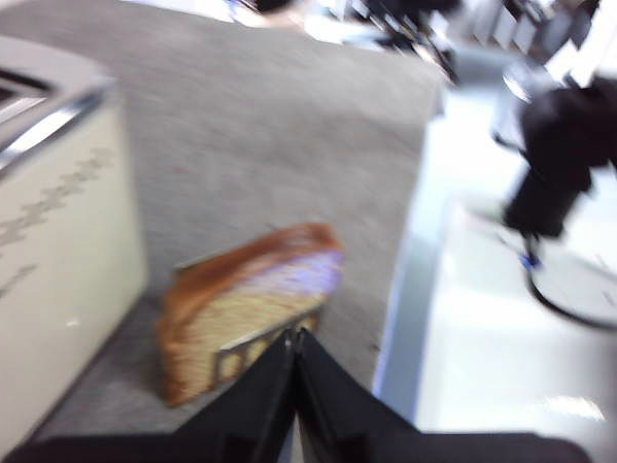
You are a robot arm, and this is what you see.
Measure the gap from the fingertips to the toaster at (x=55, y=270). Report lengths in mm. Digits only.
174

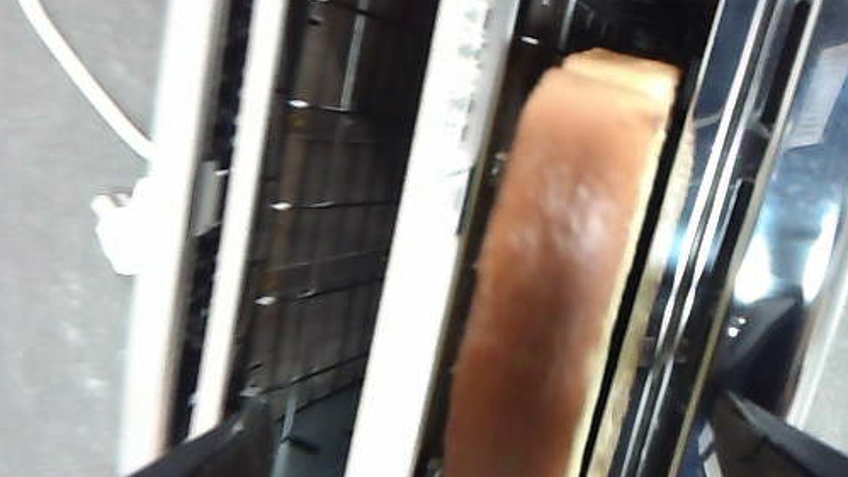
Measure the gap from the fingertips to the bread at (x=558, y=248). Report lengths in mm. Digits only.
42

